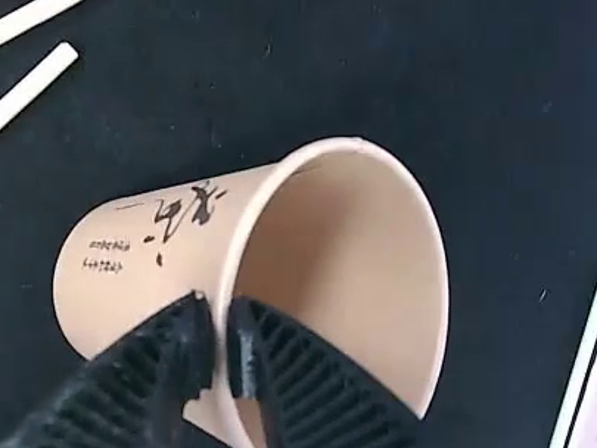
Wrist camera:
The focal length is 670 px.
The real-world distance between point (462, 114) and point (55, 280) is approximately 14.4 cm.
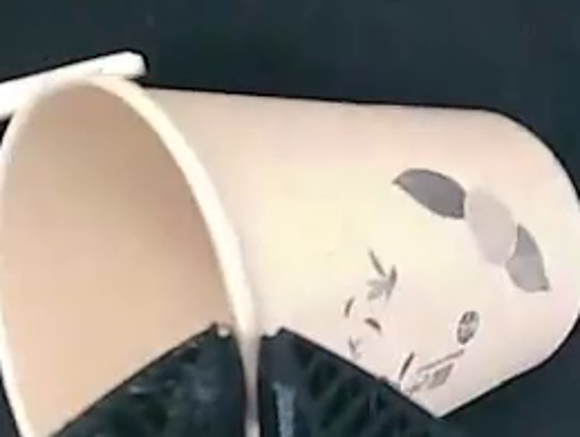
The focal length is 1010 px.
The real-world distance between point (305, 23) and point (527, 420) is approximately 10.4 cm.
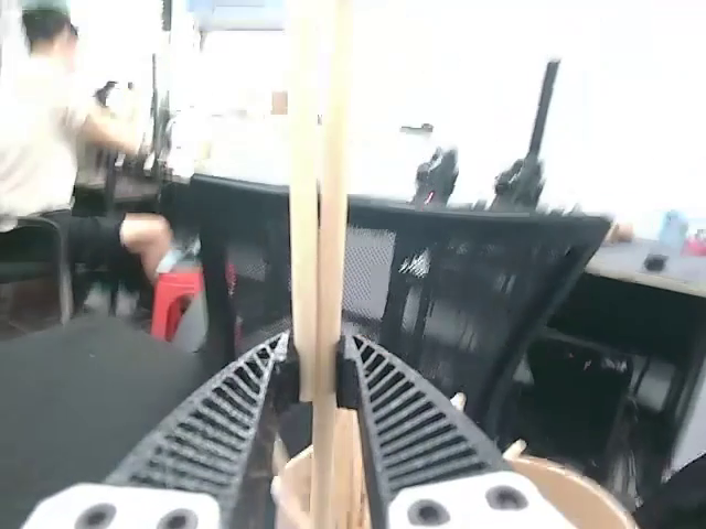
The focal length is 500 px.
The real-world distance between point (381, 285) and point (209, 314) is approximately 21.7 cm.
